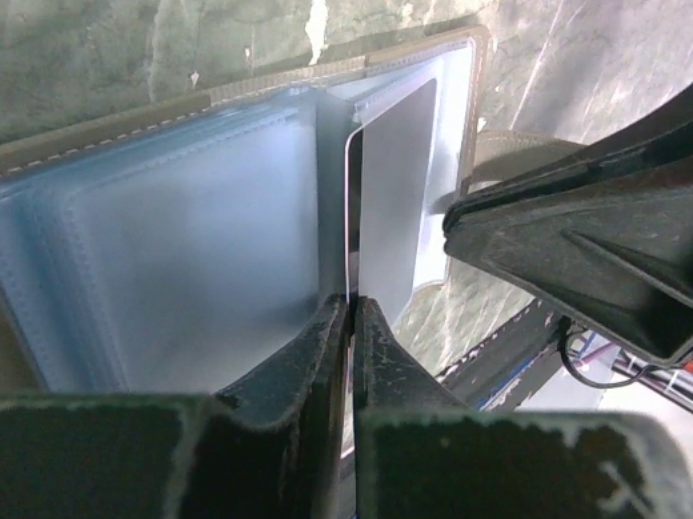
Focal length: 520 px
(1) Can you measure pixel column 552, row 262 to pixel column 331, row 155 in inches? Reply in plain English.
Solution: It's about 3.3 inches.
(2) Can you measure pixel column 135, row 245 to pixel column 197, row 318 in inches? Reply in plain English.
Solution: It's about 1.0 inches.
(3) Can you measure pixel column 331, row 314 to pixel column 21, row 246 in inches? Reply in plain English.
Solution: It's about 2.6 inches.
